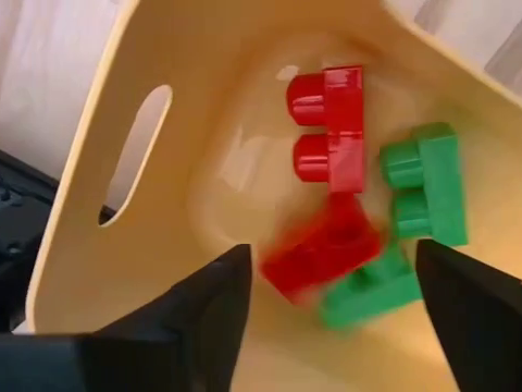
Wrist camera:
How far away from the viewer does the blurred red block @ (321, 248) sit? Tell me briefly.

20.2 centimeters, roughly.

